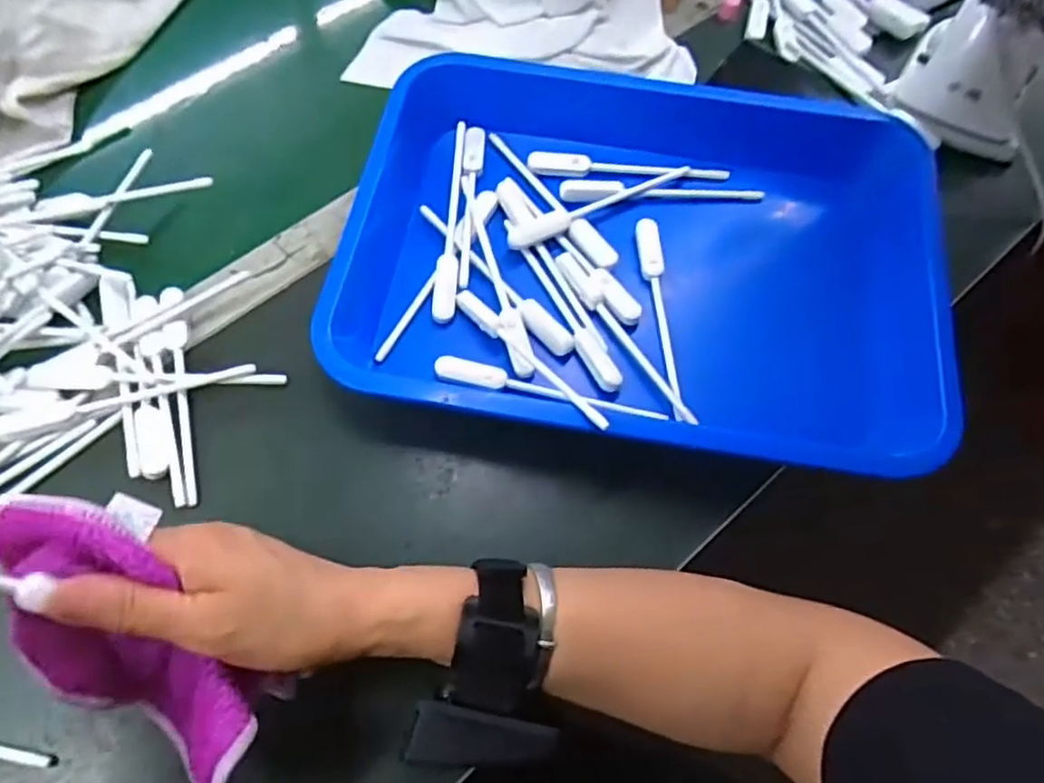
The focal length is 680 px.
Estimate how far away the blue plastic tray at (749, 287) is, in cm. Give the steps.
Opposite edges: (315, 307), (963, 397)
Actual span ~ 43.0 cm
Span in pixels = sqrt((963 - 315)**2 + (397 - 307)**2) = 654 px
Depth = focal length * actual span / span in pixels = 680 * 43.0 / 654 = 44.7 cm
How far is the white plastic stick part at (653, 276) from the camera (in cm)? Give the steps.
Opposite edges: (647, 217), (675, 395)
Actual span ~ 11.7 cm
Span in pixels = sqrt((675 - 647)**2 + (395 - 217)**2) = 180 px
Depth = focal length * actual span / span in pixels = 680 * 11.7 / 180 = 44.2 cm
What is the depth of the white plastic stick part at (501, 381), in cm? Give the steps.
Opposite edges: (433, 365), (668, 418)
Actual span ~ 14.9 cm
Span in pixels = sqrt((668 - 433)**2 + (418 - 365)**2) = 241 px
Depth = focal length * actual span / span in pixels = 680 * 14.9 / 241 = 42.0 cm
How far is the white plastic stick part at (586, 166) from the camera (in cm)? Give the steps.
Opposite edges: (526, 165), (729, 172)
Actual span ~ 14.7 cm
Span in pixels = sqrt((729 - 526)**2 + (172 - 165)**2) = 203 px
Depth = focal length * actual span / span in pixels = 680 * 14.7 / 203 = 49.2 cm
